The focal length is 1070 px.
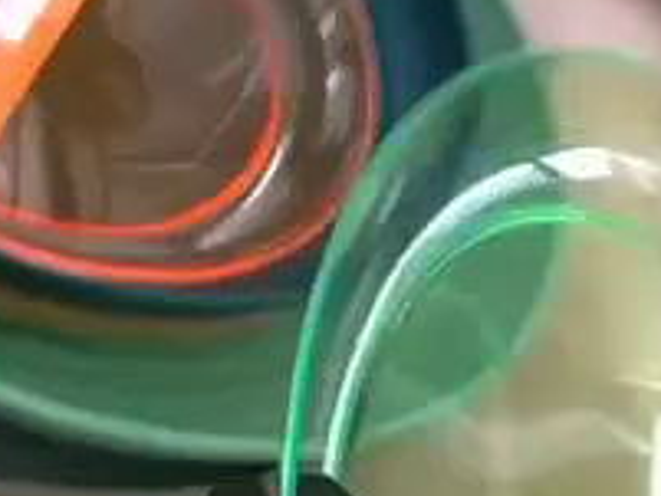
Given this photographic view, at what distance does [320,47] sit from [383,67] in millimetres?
16

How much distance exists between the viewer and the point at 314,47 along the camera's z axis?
0.833 feet

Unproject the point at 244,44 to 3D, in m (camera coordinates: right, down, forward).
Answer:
(-0.020, -0.045, 0.246)

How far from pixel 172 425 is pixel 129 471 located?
0.048 feet

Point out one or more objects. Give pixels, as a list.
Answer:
- small orange plate [18,21]

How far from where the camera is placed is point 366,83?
0.254m

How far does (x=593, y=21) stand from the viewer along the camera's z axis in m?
0.437

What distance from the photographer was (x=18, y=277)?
0.573 ft

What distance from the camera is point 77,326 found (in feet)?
0.596

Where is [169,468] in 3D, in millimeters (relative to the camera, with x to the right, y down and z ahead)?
(-29, 39, 186)

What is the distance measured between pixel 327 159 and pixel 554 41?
0.196m

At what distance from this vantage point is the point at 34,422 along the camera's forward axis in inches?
6.44

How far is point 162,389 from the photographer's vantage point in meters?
0.186

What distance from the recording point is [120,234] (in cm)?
19.8
